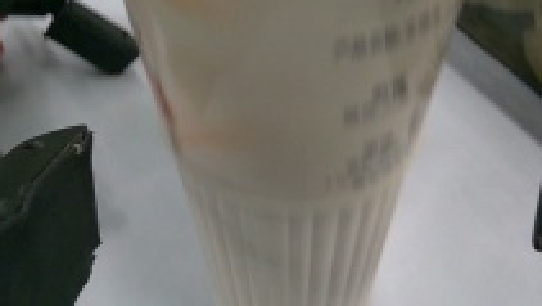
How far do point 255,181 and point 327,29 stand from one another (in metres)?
0.040

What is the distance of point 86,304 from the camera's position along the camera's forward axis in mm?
208

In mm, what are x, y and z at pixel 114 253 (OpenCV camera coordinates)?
(-61, 39, 219)

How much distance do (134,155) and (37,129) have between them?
0.165ft

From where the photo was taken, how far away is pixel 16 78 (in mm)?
273

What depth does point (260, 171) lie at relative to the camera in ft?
0.352

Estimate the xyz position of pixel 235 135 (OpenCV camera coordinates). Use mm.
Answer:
(-7, -3, 101)

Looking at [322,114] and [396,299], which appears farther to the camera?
[396,299]

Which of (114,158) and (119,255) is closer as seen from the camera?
(119,255)

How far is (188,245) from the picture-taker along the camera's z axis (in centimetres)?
22.0

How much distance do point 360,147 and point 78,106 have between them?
19.2cm

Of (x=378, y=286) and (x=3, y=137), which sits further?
(x=3, y=137)

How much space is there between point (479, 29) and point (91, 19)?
181 mm

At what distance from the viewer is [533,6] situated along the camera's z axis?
23.0 centimetres

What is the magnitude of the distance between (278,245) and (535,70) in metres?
0.175

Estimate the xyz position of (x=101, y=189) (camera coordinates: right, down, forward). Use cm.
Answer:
(-7.1, 1.5, 23.5)

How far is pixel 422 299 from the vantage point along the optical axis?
0.204 metres

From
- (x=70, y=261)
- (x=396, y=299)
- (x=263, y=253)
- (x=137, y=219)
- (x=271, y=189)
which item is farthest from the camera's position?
(x=137, y=219)

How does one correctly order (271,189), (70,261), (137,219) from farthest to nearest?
(137,219) > (271,189) > (70,261)

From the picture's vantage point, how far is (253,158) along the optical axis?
4.12 inches

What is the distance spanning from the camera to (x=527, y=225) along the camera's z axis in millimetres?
219

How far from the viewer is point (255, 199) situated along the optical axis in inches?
4.56

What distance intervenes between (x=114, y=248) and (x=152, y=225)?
1.7cm
